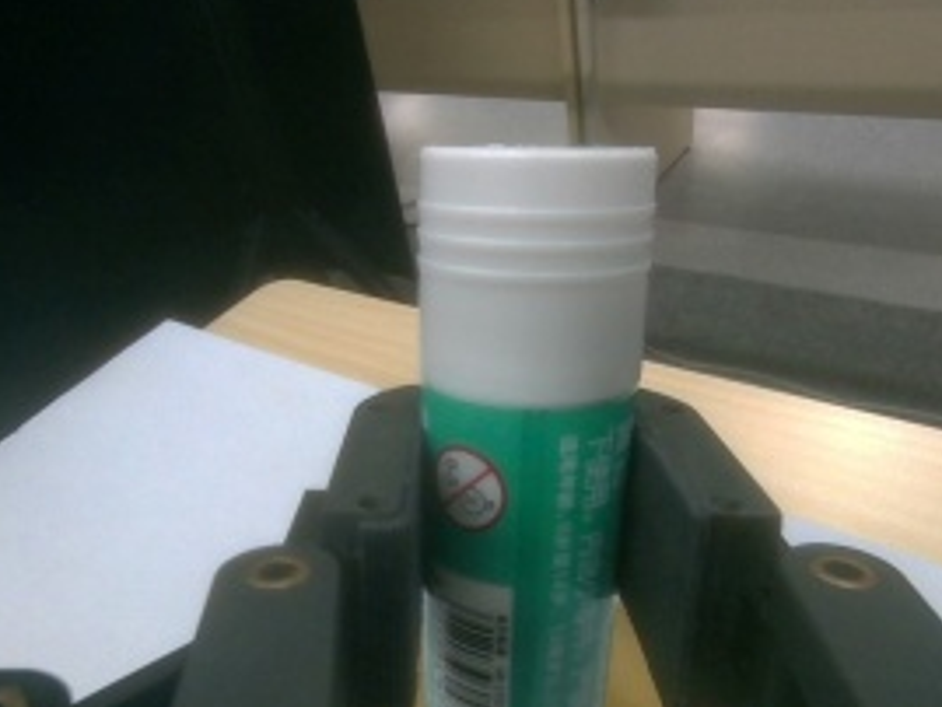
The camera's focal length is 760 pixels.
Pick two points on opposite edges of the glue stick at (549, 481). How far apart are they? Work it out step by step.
Physical size ≈ 2.2 cm
Opposite edges: (435, 481), (621, 481)
Size in the image = 621 - 435 = 186 px
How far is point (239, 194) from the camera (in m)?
1.157
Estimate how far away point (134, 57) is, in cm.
96.4
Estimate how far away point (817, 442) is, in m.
0.366
